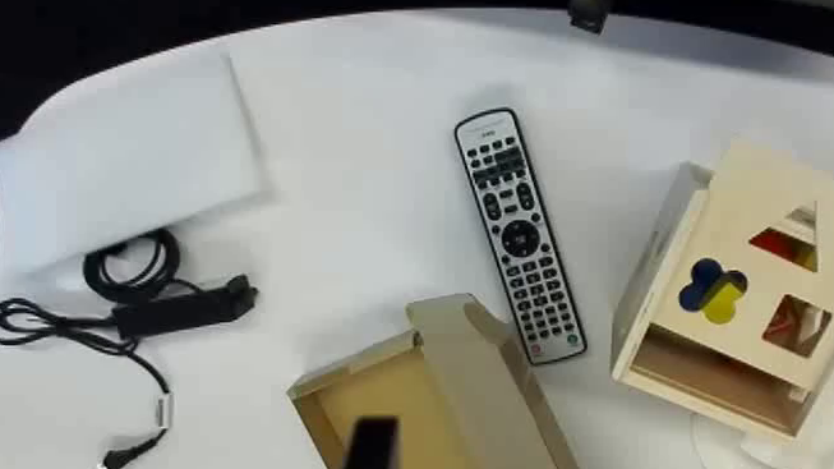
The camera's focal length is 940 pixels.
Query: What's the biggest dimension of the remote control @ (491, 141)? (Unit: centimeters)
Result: Approximately 20.6 cm.
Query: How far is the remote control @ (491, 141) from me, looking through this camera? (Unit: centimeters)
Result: Approximately 73.0 cm.
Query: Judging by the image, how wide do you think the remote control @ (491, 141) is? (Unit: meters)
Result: Approximately 0.049 m.
